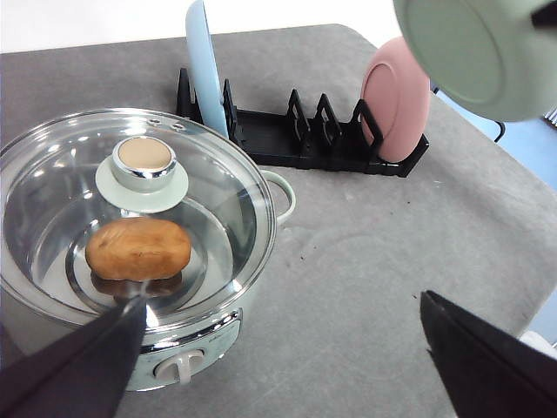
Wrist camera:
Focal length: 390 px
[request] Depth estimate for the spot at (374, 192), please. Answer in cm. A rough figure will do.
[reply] 68
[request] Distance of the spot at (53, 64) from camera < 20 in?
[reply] Nope
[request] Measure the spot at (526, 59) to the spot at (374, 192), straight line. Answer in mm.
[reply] 385
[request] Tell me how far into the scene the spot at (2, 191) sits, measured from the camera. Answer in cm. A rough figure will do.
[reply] 32
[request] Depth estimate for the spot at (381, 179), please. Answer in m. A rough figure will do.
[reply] 0.71
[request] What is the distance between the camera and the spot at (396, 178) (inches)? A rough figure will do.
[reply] 28
